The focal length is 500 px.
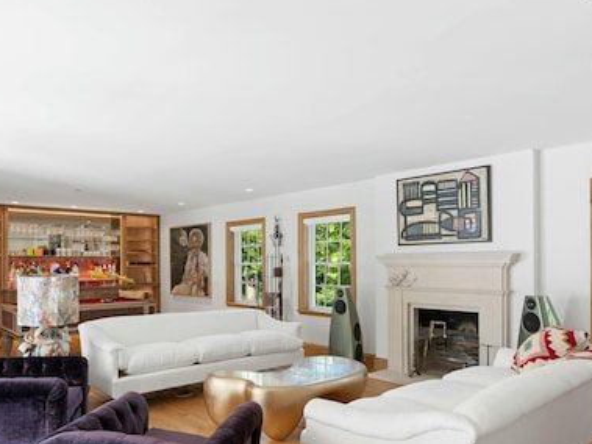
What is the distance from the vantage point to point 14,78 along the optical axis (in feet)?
9.18

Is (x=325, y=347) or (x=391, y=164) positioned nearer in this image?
(x=391, y=164)

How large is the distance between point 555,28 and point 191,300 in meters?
7.67

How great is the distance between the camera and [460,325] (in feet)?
18.5

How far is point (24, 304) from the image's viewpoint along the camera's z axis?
10.6 ft

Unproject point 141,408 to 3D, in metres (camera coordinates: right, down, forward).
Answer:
(-0.82, 0.99, 2.50)

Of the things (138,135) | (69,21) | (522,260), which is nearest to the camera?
(69,21)

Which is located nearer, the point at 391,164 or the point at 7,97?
the point at 7,97

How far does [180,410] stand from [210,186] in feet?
11.1

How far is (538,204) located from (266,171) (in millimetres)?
2736

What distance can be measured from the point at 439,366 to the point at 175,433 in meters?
3.97

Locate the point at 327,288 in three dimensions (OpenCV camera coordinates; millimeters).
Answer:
(413, 952, 7136)

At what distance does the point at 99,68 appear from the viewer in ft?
8.94

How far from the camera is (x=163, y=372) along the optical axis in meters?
4.30

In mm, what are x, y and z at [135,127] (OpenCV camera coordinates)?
(-1285, -748, 3888)

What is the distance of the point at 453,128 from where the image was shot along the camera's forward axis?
4.25 m

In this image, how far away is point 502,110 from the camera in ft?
12.5

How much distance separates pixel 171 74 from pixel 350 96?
1179 mm

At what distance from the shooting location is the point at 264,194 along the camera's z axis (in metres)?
7.64

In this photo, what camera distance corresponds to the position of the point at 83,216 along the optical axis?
920 centimetres

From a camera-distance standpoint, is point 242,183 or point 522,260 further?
point 242,183

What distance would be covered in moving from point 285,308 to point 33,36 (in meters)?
5.74

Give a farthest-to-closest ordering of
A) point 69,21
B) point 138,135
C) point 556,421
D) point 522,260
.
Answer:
point 522,260
point 138,135
point 556,421
point 69,21
